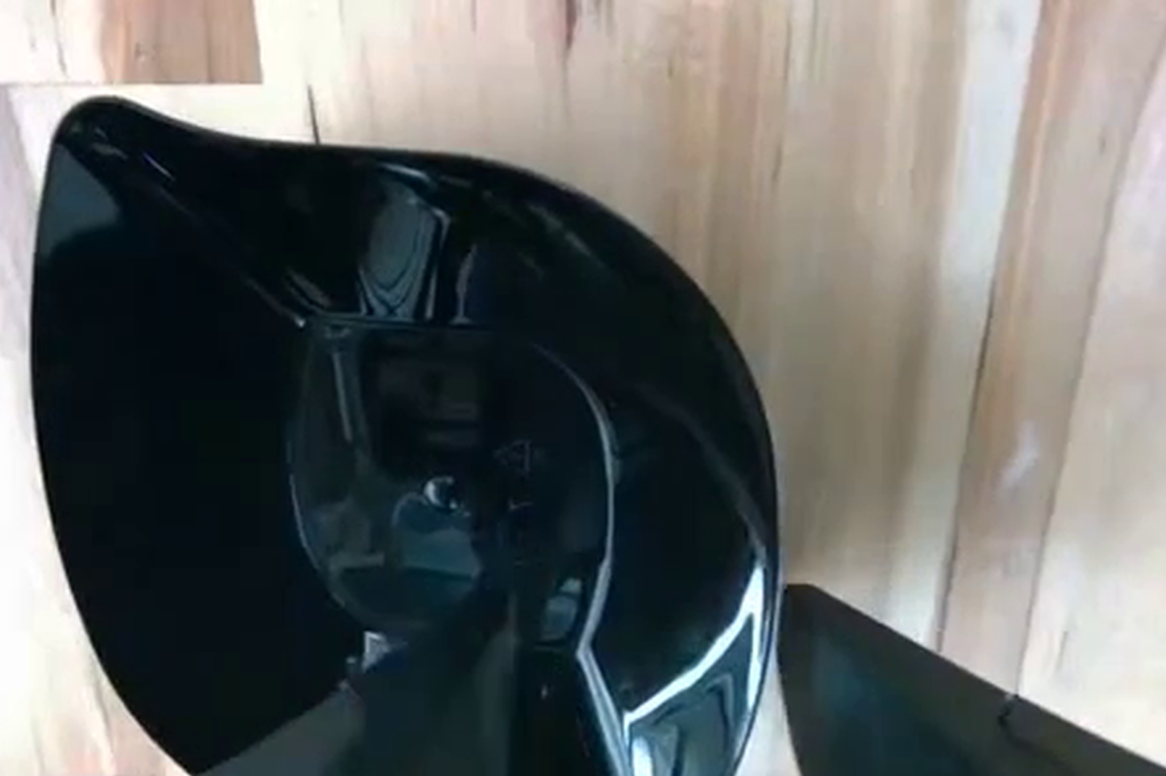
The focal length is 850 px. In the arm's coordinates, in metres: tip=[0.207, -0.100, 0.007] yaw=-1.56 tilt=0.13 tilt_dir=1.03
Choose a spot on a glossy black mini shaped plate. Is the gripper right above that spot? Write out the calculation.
Glossy black mini shaped plate: at (398, 406)
Spot straight below the gripper: (660, 628)
Gap right in the image ≈ -0.030 m
Gap up in the image ≈ 0.030 m
Image right, in the arm's axes = (cos(yaw), sin(yaw)) = (cos(-1.56), sin(-1.56)) = (0.011, -1.000)
Image up, in the arm's axes = (-sin(yaw), cos(yaw)) = (1.000, 0.011)
Move = gap right × image right + gap up × image up = -0.030 × (0.011, -1.000) + 0.030 × (1.000, 0.011) = (0.030, 0.030) m
Goal = tip + move = (0.207, -0.100) + (0.030, 0.030) = (0.237, -0.070) m
Length of the move = √(0.030² + 0.030²) = 0.042 m
Lined up (within 0.02 m)? 0.042 ≥ 0.02, so no
